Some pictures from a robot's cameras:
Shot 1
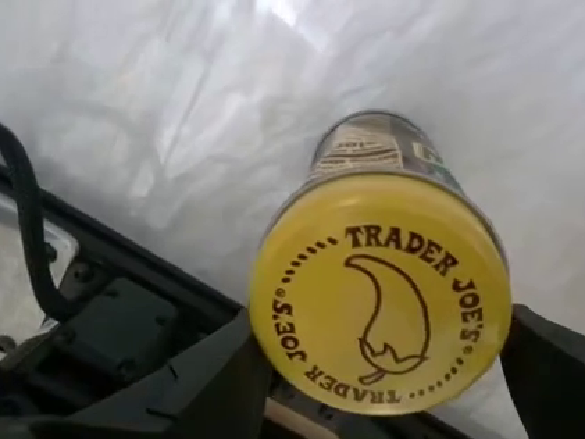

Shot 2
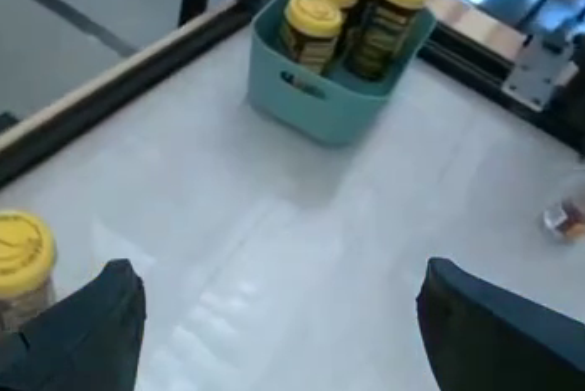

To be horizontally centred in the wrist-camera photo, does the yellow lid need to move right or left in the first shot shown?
left
